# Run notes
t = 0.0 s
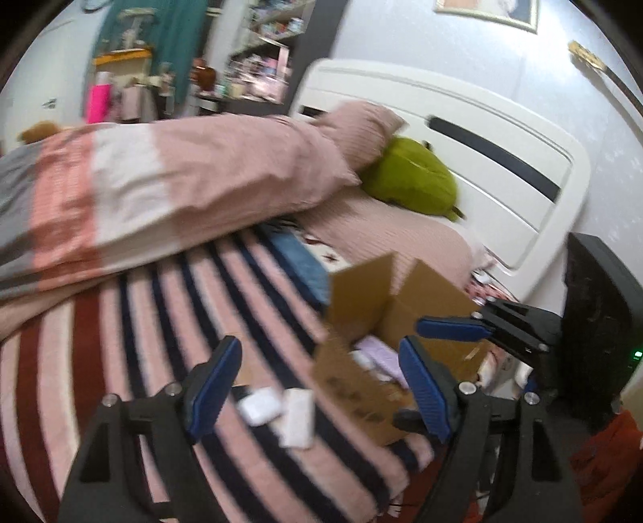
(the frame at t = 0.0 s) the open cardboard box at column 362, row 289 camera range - 30 cm
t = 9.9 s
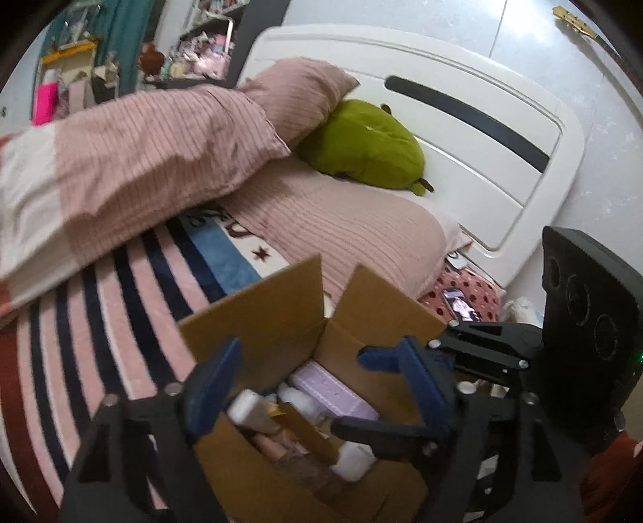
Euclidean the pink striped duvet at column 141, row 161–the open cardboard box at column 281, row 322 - 35 cm
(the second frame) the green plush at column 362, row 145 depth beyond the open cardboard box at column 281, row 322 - 32 cm
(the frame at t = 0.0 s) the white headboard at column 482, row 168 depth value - 62 cm
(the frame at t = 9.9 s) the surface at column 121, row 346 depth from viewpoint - 24 cm
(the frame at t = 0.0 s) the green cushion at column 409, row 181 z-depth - 65 cm
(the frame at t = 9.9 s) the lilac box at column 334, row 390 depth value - 26 cm
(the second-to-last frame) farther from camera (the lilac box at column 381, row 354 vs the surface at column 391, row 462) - the lilac box at column 381, row 354
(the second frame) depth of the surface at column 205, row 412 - 7 cm
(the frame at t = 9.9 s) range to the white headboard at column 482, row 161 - 49 cm
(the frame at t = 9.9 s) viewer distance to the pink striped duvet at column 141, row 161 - 29 cm
